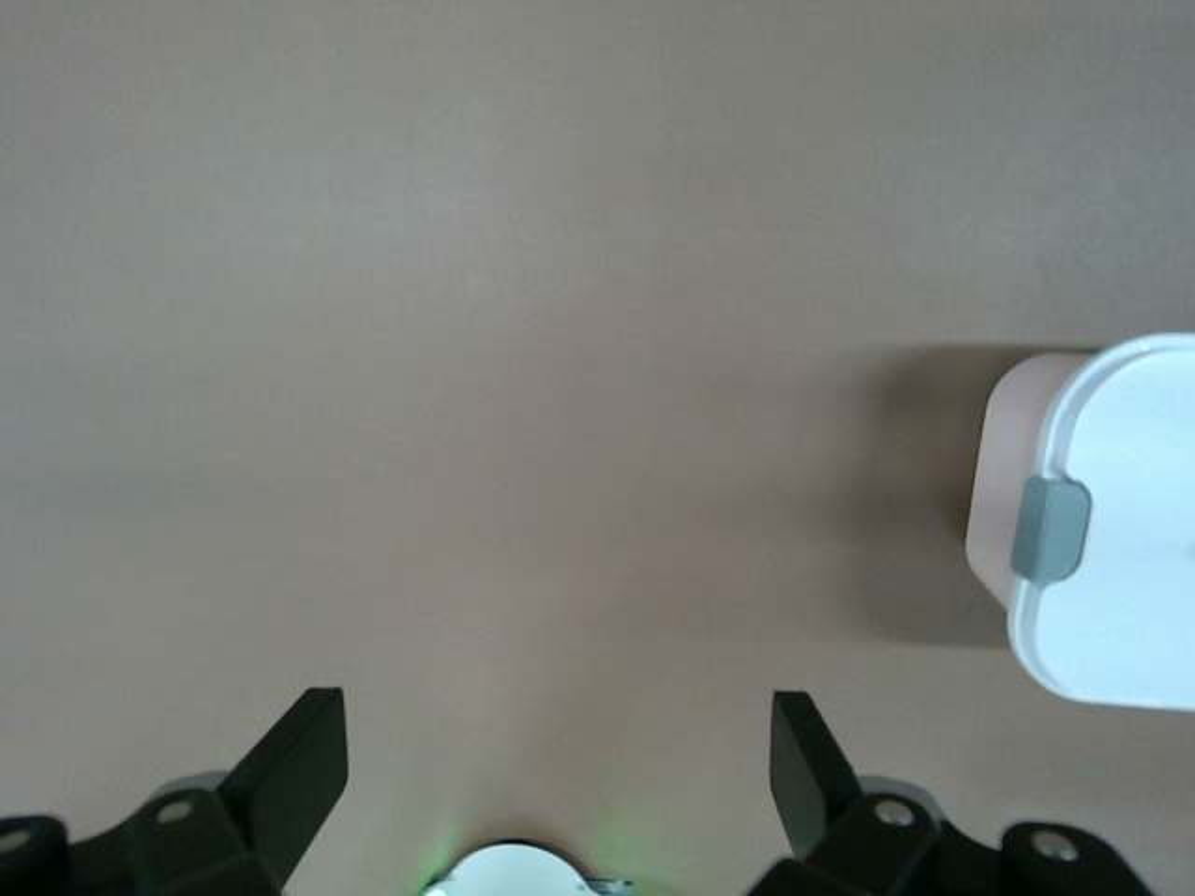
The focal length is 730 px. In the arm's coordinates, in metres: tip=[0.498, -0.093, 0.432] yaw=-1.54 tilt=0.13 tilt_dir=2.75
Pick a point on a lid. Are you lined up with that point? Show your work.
Lid: pixel (1102, 615)
Spot straight below the gripper: (619, 422)
Gap right in the image ≈ 0.305 m
Gap up in the image ≈ -0.099 m
Image right, in the arm's axes = (cos(yaw), sin(yaw)) = (cos(-1.54), sin(-1.54)) = (0.031, -1.000)
Image up, in the arm's axes = (-sin(yaw), cos(yaw)) = (1.000, 0.031)
Move = gap right × image right + gap up × image up = 0.305 × (0.031, -1.000) + (-0.099) × (1.000, 0.031) = (-0.090, -0.308) m
Target = tip + move = (0.498, -0.093) + (-0.090, -0.308) = (0.408, -0.401) m
Length of the move = √((-0.090)² + (-0.308)²) = 0.321 m
Lined up (within 0.02 m)? 0.321 ≥ 0.02, so no
